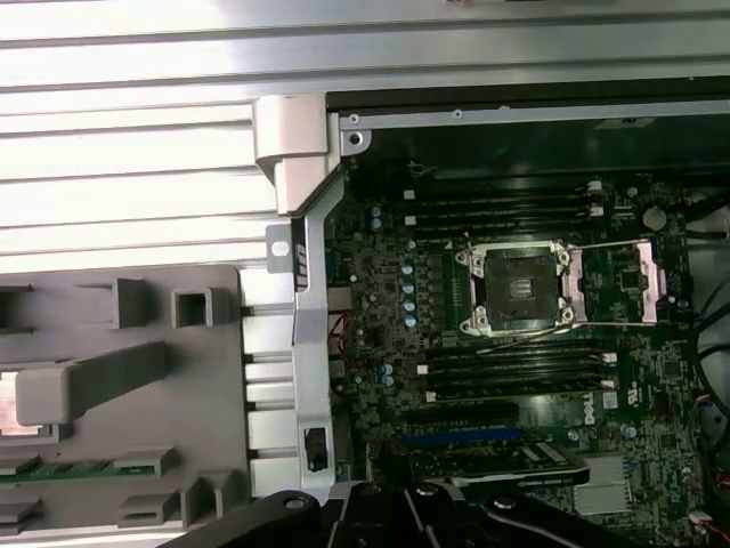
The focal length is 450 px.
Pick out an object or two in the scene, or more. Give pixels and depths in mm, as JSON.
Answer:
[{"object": "socket", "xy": [518, 285], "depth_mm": 363}]

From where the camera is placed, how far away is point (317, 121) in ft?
0.699

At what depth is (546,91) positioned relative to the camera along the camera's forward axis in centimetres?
21.6

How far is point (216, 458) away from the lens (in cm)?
37.0

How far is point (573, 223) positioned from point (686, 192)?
114 millimetres

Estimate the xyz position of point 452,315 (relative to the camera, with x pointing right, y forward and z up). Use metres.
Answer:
(0.071, 0.363, -0.028)

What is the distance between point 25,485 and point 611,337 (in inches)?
19.40

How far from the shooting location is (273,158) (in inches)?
8.52

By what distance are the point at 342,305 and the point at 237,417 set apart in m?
0.135

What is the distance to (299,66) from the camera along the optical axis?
0.385 metres

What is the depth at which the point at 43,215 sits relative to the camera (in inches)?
14.90

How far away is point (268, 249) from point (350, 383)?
16.8 cm

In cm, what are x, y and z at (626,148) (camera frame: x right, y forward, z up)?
(17.5, 29.8, 8.7)

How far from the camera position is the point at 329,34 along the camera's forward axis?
1.265ft

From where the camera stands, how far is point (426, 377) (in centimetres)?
35.2

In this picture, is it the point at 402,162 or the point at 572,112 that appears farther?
the point at 402,162

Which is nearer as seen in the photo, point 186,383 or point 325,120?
point 325,120

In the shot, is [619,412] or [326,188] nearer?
[326,188]
